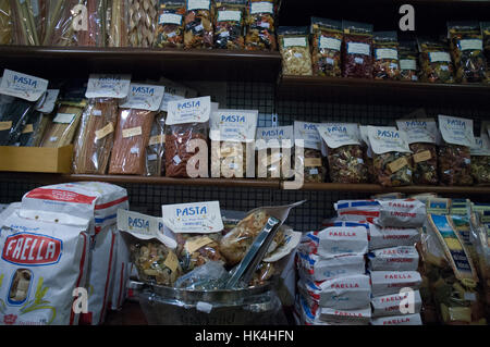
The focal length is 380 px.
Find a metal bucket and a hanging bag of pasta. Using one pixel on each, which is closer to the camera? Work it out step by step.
Metal bucket: pixel (209, 306), depth ≈ 95.2 cm
Hanging bag of pasta: pixel (135, 128), depth ≈ 139.3 cm
Compare the depths: 95.2 < 139.3
Answer: metal bucket
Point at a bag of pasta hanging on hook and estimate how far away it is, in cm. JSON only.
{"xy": [455, 150], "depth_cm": 139.7}
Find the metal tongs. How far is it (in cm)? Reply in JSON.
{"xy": [254, 253], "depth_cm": 104.7}
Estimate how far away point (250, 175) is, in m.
1.354
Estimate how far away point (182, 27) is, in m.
1.393
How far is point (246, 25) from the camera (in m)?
1.414
